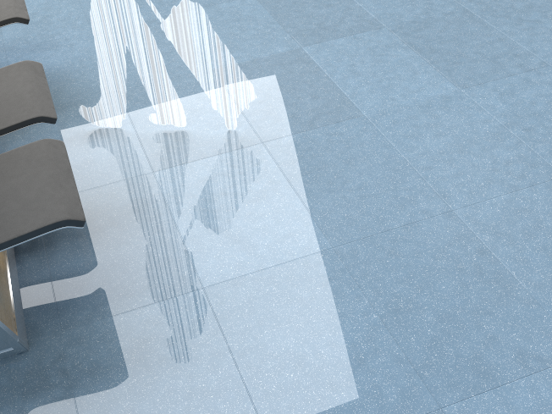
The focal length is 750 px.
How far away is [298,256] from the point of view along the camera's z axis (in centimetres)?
270

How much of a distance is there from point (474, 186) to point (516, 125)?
0.49 metres

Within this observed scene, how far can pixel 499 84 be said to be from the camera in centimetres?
352

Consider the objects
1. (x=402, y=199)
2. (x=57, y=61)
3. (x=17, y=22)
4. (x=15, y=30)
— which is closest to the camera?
(x=402, y=199)

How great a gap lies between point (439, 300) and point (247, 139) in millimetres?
1200

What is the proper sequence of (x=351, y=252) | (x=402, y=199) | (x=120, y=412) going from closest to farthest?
(x=120, y=412) < (x=351, y=252) < (x=402, y=199)

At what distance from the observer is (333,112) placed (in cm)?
342

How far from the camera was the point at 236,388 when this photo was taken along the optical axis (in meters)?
2.28

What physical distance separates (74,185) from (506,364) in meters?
1.47

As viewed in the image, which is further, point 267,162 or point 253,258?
point 267,162

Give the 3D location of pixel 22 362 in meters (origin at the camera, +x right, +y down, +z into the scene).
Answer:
(-0.81, 0.50, 2.39)

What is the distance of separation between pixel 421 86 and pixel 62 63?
6.19ft

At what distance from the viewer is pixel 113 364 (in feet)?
7.78

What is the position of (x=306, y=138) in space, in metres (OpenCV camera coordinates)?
(0.13, -0.30, 3.27)

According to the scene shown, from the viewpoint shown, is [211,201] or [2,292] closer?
[2,292]

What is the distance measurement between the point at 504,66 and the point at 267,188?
1438 mm

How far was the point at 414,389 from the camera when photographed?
224cm

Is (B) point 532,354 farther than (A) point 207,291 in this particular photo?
No

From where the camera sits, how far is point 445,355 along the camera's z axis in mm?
2329

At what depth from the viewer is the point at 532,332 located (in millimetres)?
2379

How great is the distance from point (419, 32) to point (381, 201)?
4.73 ft

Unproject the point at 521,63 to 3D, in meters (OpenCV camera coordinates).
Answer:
(1.19, -0.70, 3.66)

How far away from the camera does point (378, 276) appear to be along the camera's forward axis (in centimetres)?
260
